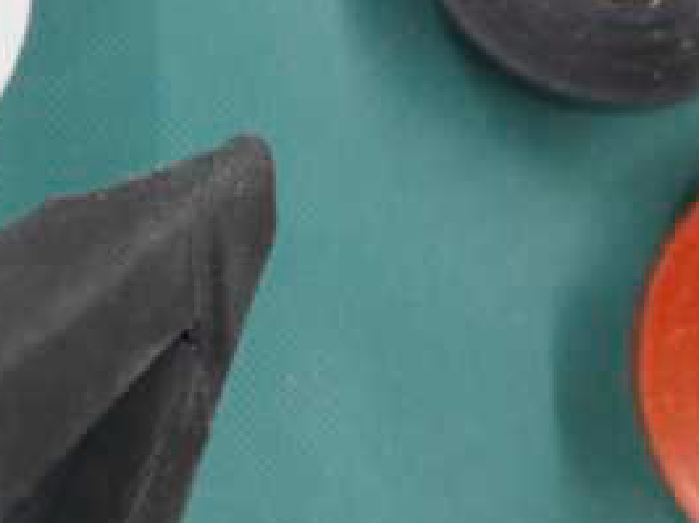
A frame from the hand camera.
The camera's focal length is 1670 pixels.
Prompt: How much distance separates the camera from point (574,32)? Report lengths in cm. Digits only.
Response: 25.8

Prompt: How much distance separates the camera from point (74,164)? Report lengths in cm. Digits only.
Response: 27.7

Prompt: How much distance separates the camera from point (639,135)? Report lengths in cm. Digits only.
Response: 27.5

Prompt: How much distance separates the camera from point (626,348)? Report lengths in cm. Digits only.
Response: 27.4

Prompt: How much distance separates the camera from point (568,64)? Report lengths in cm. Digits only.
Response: 25.8

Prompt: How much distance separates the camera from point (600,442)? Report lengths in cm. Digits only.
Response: 27.4

